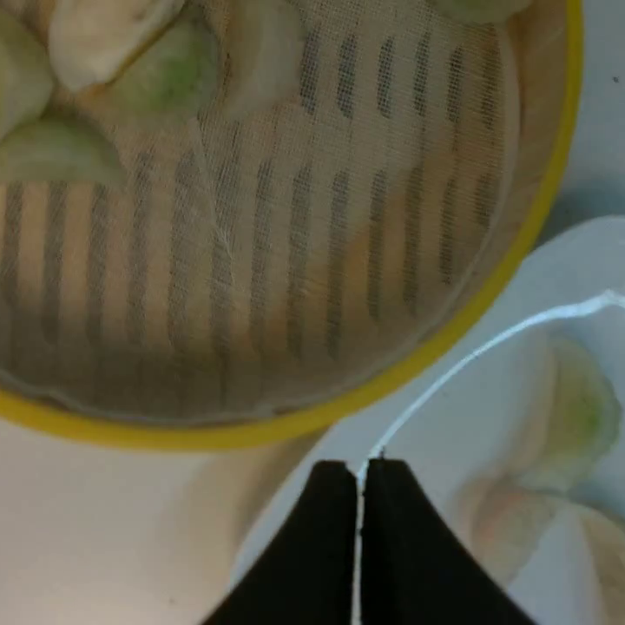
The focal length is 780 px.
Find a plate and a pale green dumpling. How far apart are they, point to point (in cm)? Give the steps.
Plate: pixel (608, 287), depth ≈ 32.5 cm
Pale green dumpling: pixel (165, 85), depth ≈ 26.3 cm
Difference across the image ≈ 18.1 cm
Depth difference = 32.5 - 26.3 = 6.2 cm
Distance = √(difference across the image² + depth difference²) = √(18.1² + 6.2²) = 19.1 cm
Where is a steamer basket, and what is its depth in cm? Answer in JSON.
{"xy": [192, 309], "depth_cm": 27.5}
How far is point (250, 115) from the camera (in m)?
0.28
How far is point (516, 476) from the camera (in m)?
0.31
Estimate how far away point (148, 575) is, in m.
0.29
